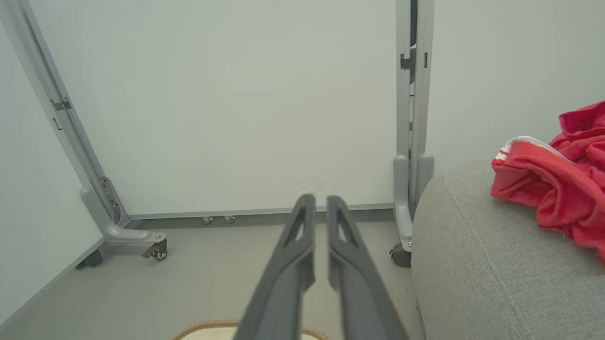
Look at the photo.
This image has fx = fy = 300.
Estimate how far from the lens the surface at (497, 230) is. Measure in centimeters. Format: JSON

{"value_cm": 33.7}

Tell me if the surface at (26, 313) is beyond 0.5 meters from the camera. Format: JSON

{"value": true}

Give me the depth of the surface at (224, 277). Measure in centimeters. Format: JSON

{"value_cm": 81.0}

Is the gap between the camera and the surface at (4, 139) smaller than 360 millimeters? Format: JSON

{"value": false}

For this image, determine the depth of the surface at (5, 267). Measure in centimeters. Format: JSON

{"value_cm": 67.1}

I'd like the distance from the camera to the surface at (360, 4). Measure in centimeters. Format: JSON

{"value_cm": 68.0}

